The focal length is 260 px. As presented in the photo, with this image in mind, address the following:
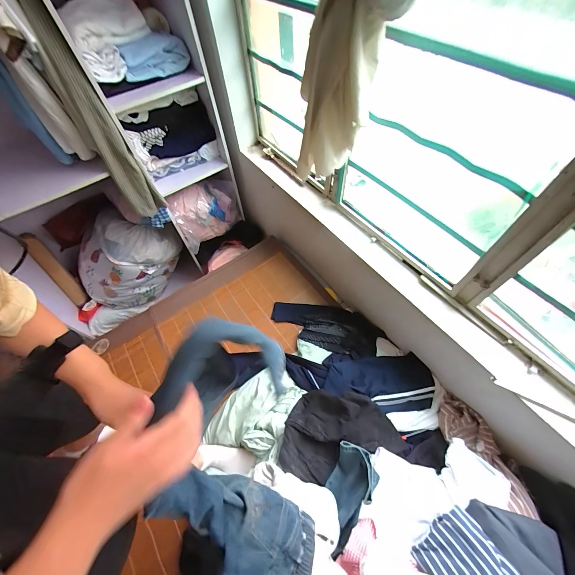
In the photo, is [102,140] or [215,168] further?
[215,168]

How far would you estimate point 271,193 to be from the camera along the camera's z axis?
1225 mm

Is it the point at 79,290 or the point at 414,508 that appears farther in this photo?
the point at 79,290

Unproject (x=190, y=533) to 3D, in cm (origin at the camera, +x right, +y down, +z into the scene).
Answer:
(-29.1, 74.0, 78.7)

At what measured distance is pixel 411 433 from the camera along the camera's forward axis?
829 mm

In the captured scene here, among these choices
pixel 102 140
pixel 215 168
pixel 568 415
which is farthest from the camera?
pixel 215 168

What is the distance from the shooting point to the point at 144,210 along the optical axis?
3.919 feet

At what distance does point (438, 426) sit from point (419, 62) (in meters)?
0.987

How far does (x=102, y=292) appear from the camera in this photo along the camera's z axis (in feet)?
4.963

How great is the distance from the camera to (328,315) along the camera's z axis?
1.132 metres

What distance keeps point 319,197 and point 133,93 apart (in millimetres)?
804

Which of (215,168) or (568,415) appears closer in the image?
(568,415)

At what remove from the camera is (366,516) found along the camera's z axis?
69.1 centimetres

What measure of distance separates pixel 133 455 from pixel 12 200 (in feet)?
4.555

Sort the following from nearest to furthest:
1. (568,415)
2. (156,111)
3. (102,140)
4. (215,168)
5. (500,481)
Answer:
(568,415), (500,481), (102,140), (156,111), (215,168)

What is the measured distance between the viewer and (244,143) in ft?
4.159

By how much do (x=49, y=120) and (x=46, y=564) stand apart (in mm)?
1228

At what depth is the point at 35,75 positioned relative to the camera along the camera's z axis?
2.664 feet

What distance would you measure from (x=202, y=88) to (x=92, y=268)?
1096 millimetres

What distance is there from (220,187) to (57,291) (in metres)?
1.117

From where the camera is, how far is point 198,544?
746 millimetres

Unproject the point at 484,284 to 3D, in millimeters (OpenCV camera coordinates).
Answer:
(513, -9, 681)

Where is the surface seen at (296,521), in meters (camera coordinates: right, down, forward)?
(0.020, 0.533, 0.596)
